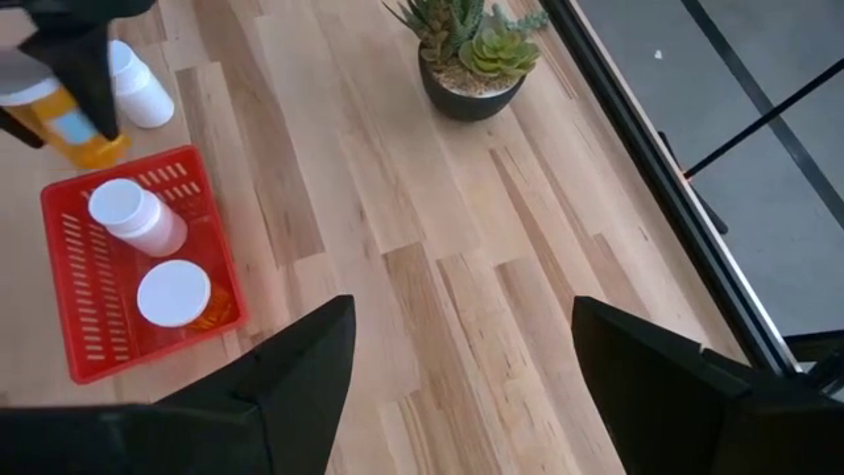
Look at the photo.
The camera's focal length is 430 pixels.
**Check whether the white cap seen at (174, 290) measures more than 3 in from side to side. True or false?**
false

